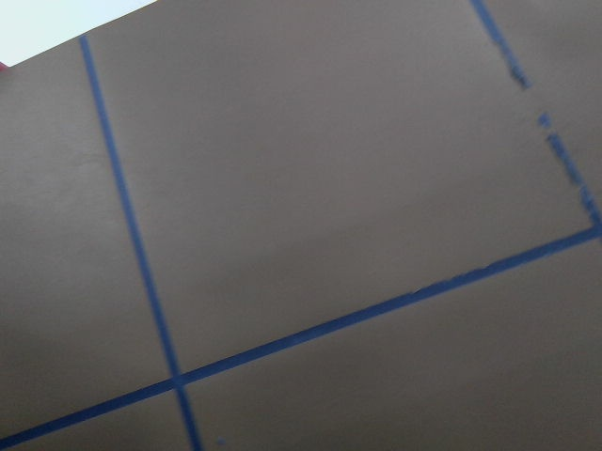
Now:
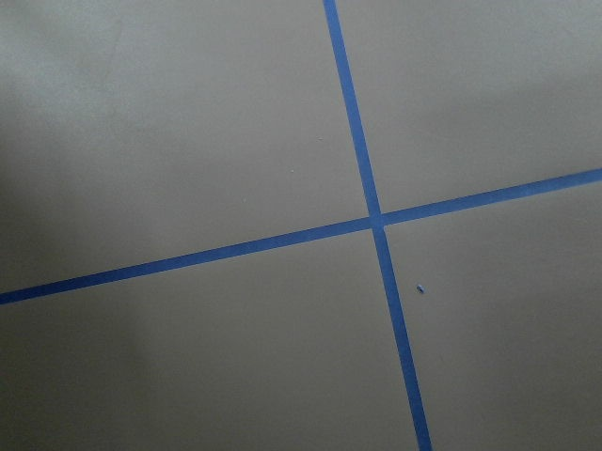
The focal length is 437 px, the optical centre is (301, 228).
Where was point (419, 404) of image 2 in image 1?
out of view
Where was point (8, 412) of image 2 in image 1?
out of view
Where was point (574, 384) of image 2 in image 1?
out of view
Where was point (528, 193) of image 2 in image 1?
[230, 368]
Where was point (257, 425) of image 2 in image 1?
out of view
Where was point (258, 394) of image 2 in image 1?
out of view
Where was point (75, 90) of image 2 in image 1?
out of view
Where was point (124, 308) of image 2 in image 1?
out of view
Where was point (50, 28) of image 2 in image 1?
out of view
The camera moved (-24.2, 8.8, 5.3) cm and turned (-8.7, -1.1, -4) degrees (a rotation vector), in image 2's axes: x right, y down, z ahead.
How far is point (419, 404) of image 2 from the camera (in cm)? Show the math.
Same point in image 1: out of view, so can't triangulate
Estimated depth ≈ 34.8 cm
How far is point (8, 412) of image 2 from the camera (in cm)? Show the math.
Same point in image 1: out of view, so can't triangulate
Estimated depth ≈ 39.2 cm
